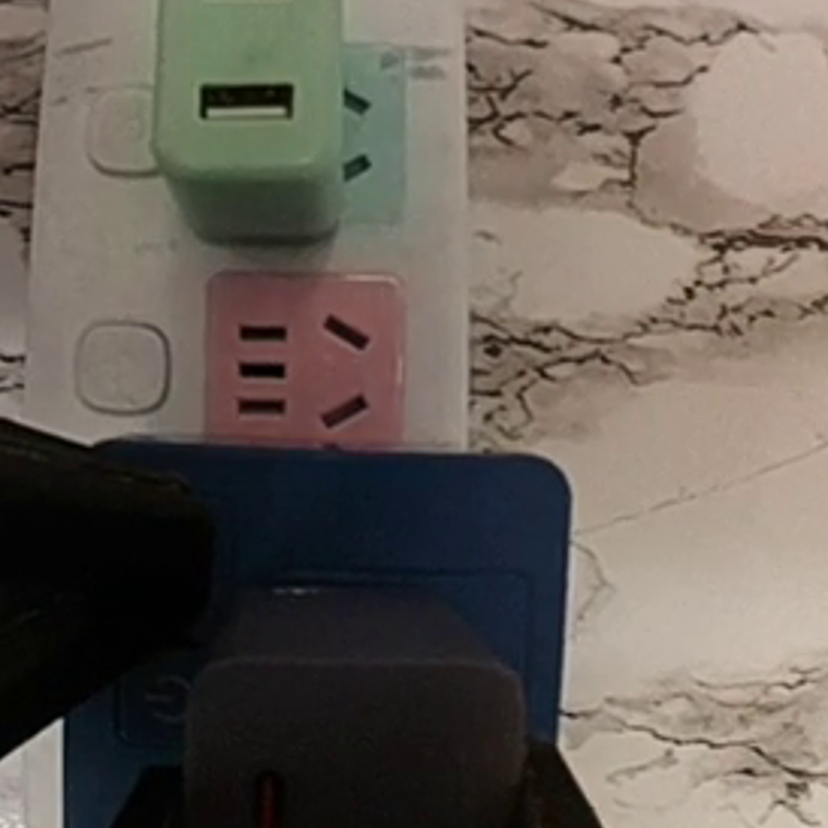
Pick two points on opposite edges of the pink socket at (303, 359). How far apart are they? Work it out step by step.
True size ≈ 3.4 cm
Endpoints: (207, 359), (403, 359)
Apparent size = 403 - 207 = 196 px
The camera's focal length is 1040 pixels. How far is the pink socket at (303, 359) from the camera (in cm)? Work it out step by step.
Depth = focal length × true size / apparent size = 1040 × 3.4 / 196 = 18.0 cm
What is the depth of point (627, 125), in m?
0.22
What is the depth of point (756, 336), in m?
0.21
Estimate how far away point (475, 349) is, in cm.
21.0
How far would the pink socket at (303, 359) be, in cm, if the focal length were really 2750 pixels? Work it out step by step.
Depth = focal length × true size / apparent size = 2750 × 3.4 / 196 = 47.7 cm
